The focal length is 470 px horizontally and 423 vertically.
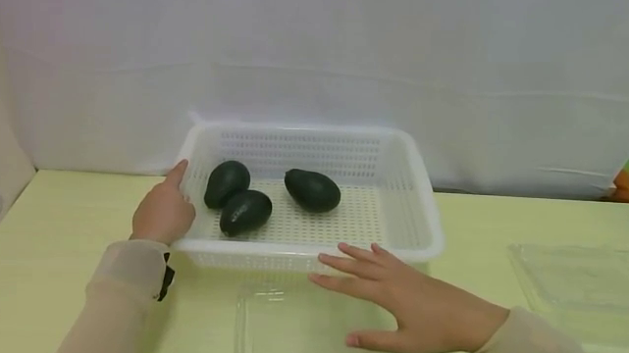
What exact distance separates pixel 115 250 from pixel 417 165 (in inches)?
16.07

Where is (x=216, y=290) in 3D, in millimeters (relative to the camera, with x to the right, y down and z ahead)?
(-126, 161, 610)

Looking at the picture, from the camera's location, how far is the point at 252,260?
0.650 meters

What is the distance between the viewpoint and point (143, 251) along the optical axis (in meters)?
0.480

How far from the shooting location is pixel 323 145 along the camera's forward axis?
0.737m

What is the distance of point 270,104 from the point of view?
690mm

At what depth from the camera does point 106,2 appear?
587mm

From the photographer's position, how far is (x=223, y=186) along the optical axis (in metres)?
0.691

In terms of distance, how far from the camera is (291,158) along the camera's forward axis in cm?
74.2

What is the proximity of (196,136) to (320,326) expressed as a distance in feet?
1.095

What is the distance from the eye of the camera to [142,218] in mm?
541

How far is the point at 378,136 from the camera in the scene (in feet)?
2.384

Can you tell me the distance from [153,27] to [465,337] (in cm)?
54.5

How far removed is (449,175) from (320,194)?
8.81 inches

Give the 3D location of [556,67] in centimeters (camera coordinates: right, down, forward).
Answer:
(33.4, -16.8, 66.8)

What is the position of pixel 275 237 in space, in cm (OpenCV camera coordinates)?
(-5.6, 9.4, 67.2)

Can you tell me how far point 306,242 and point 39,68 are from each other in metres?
0.481

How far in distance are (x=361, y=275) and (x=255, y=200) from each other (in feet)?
0.793
